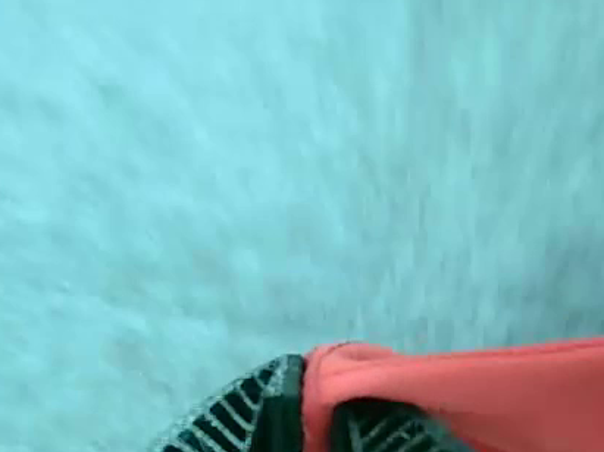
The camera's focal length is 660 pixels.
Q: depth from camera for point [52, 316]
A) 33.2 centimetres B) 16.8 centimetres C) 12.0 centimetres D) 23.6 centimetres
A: A
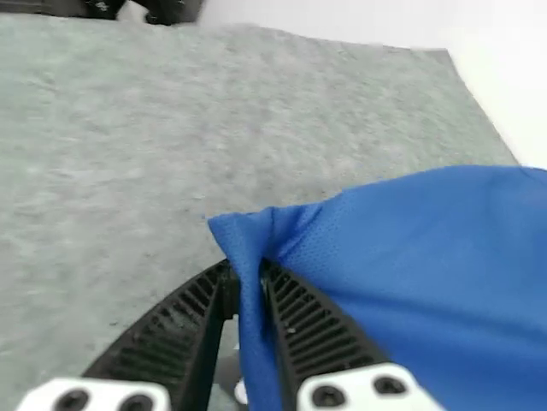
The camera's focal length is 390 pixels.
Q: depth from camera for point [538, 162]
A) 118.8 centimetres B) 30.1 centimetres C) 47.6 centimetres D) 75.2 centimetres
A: C
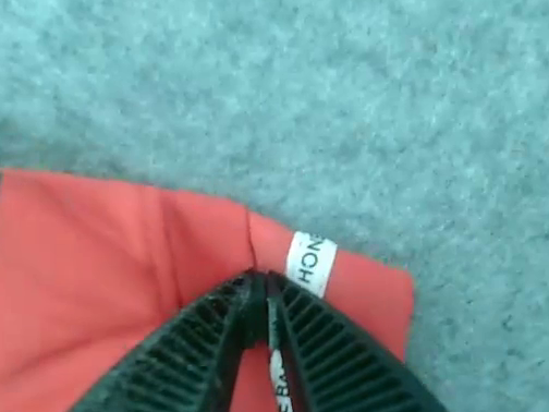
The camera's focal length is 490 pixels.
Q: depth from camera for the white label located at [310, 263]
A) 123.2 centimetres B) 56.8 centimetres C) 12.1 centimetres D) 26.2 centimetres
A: C
